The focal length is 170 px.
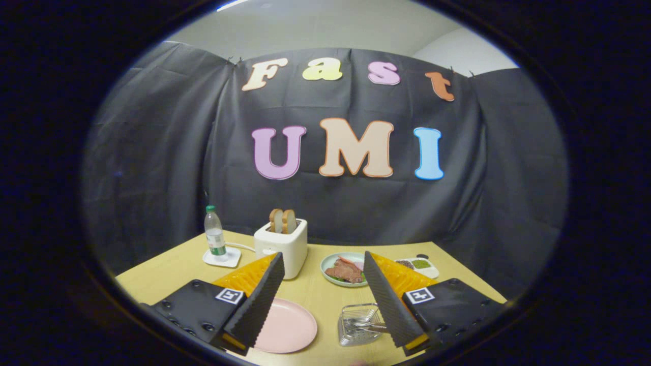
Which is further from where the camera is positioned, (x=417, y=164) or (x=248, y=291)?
(x=417, y=164)

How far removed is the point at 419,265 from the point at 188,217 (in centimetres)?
116.2

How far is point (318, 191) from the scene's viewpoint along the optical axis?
0.765 m

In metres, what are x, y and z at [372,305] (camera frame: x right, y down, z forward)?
(0.115, 0.353, 0.325)

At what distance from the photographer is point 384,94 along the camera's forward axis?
0.695m

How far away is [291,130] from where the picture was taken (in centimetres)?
74.3

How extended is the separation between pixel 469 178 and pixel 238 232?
4.291ft

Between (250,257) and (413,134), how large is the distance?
945 mm

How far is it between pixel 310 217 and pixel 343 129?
50.1 centimetres

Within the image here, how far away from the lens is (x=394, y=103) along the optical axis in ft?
2.282

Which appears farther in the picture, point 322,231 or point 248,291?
point 322,231

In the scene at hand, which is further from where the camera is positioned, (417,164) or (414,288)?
(417,164)

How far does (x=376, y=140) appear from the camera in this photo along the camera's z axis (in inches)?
28.34

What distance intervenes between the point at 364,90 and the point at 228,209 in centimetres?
103.0

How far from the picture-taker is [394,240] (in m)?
0.754

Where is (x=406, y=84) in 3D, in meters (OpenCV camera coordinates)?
(0.434, -0.675, 0.675)

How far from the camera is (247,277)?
0.299ft

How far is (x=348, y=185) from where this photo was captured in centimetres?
75.2

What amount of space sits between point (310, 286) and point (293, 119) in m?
0.805

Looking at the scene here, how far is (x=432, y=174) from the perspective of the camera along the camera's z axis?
69.9 centimetres

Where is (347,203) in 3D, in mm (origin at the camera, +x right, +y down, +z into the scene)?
(83, 71, 762)
